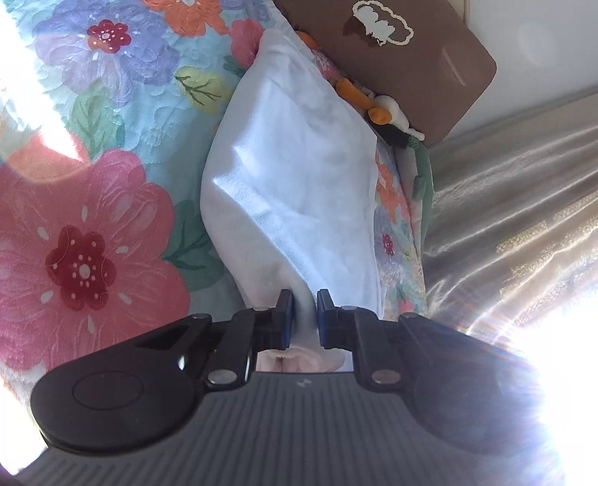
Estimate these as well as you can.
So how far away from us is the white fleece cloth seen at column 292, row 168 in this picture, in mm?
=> 307 mm
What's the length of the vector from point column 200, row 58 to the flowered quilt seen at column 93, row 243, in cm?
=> 23.3 cm
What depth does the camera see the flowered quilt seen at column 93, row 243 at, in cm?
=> 13.4 cm
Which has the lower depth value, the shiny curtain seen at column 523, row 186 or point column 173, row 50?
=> point column 173, row 50
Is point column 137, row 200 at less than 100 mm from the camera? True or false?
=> false
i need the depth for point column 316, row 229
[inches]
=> 12.4 in
